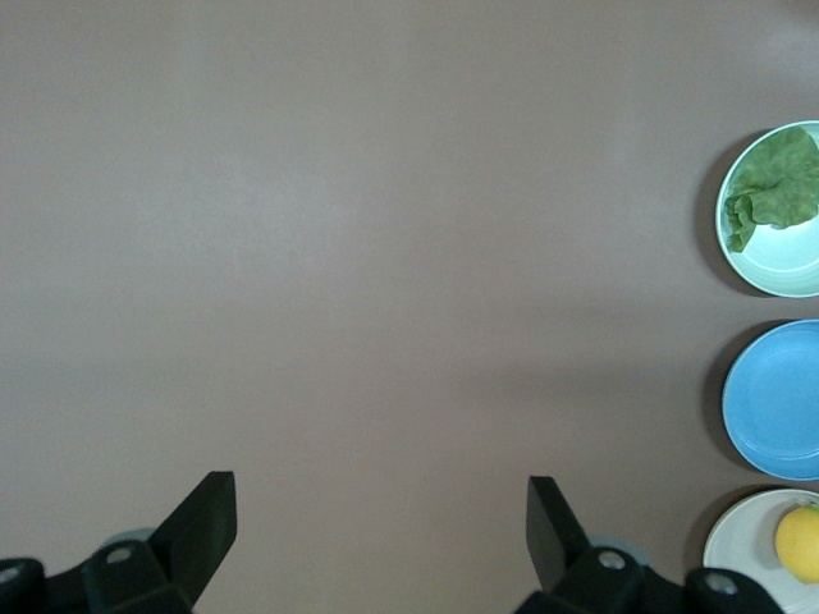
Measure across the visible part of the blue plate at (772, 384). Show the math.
True size ≈ 17.8 cm
Edges: (771, 330), (771, 473)
Apparent size = 473 − 330 = 143 px
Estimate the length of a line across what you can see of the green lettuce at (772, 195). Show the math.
True size ≈ 10.2 cm
Edges: (752, 150), (787, 227)
Apparent size = √((787 − 752)² + (227 − 150)²) = 85 px
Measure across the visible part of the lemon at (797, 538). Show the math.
True size ≈ 7.8 cm
Edges: (797, 508), (797, 577)
Apparent size = 577 − 508 = 69 px
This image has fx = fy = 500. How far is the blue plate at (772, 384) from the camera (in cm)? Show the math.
Depth = focal length × true size / apparent size = 500 × 17.8 / 143 = 62.2 cm
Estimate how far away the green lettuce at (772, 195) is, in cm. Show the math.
Depth = focal length × true size / apparent size = 500 × 10.2 / 85 = 60.0 cm
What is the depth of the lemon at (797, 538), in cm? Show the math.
Depth = focal length × true size / apparent size = 500 × 7.8 / 69 = 56.5 cm
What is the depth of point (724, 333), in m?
0.604
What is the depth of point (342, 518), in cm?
64.4
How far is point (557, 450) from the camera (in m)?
0.626
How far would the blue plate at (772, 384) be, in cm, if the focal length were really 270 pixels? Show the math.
Depth = focal length × true size / apparent size = 270 × 17.8 / 143 = 33.6 cm
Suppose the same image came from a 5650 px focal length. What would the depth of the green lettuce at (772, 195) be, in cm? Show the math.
Depth = focal length × true size / apparent size = 5650 × 10.2 / 85 = 678.0 cm
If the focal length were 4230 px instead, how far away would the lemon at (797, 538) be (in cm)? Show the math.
Depth = focal length × true size / apparent size = 4230 × 7.8 / 69 = 478.2 cm
